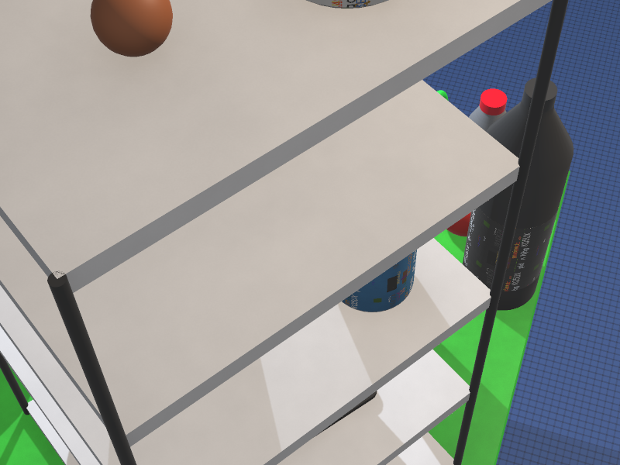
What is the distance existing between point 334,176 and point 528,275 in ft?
1.685

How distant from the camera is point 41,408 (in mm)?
923

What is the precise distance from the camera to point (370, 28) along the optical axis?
527mm

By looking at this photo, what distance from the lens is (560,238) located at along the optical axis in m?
2.165

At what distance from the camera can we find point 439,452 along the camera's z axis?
1.057 metres

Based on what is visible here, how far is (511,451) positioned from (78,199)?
1.550m

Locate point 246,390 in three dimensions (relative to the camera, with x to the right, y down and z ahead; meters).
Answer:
(-0.046, 0.115, 0.754)

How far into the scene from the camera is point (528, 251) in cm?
108.6

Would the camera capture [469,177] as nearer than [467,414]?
Yes

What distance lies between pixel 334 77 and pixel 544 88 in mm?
168

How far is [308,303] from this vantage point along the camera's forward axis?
613mm

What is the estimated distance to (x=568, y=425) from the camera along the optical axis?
75.14 inches

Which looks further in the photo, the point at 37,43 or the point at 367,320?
the point at 367,320

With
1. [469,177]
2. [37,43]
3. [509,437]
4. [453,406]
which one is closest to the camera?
[37,43]

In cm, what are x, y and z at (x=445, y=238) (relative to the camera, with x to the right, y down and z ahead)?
(16.2, 0.7, 123.8)

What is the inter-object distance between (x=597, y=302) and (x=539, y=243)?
104.8 cm

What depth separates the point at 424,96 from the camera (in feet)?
2.338
